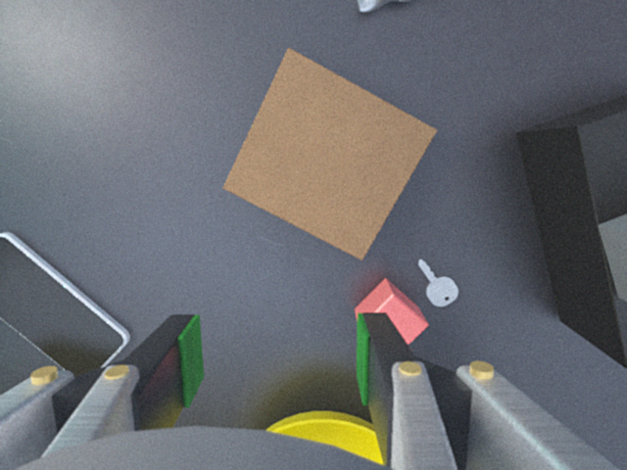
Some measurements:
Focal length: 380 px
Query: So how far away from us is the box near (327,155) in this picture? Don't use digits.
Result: Twenty-eight centimetres
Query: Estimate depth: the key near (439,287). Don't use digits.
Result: Thirty-two centimetres
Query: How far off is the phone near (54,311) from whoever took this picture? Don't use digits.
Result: Thirty-four centimetres
